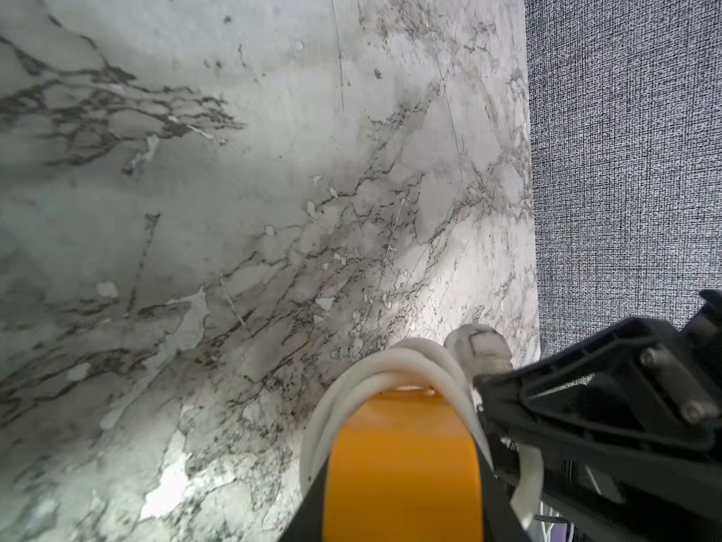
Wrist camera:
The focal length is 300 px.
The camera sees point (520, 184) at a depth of 45.0 centimeters.
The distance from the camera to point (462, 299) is 29.0 centimeters.
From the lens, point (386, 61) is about 19.1 centimeters away.
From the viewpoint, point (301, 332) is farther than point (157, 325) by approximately 4.2 centimeters.
